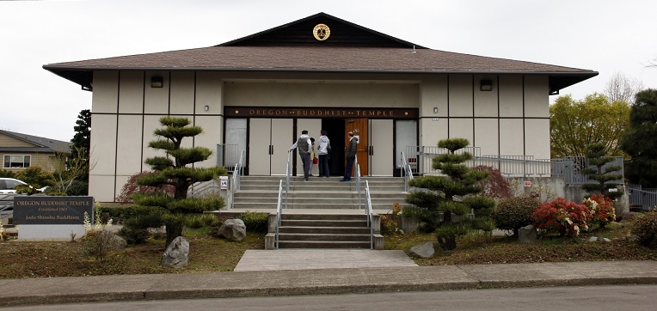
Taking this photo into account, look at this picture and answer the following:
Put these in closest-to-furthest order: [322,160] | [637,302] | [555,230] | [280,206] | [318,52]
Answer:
[637,302], [555,230], [280,206], [322,160], [318,52]

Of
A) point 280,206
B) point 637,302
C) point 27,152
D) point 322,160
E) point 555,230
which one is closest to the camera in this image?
point 637,302

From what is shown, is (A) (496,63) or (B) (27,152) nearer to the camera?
(A) (496,63)

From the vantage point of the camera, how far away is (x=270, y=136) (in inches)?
813

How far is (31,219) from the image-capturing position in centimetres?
1297

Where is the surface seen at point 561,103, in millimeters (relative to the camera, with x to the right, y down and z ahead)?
(15386, -3441, 34750)

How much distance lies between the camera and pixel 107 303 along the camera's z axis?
8.12 metres

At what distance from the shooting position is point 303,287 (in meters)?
8.49

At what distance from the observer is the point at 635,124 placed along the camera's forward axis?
78.6 ft

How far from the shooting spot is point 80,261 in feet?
33.3

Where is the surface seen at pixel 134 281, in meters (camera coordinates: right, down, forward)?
(-3.36, 2.18, 9.11)

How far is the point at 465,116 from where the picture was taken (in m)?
19.9

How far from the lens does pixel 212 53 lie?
2259cm

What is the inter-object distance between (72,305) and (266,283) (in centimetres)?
298

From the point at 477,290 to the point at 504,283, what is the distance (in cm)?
54

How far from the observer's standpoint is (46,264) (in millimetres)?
10312

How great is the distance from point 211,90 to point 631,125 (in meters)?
19.0

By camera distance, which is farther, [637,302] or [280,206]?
[280,206]

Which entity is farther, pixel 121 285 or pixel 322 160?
pixel 322 160

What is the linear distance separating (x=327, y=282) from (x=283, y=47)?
17.8 metres

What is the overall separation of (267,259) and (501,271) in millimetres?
4692

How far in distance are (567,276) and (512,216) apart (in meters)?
3.30

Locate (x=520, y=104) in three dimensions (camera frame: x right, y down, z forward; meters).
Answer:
(7.29, -1.94, 19.92)
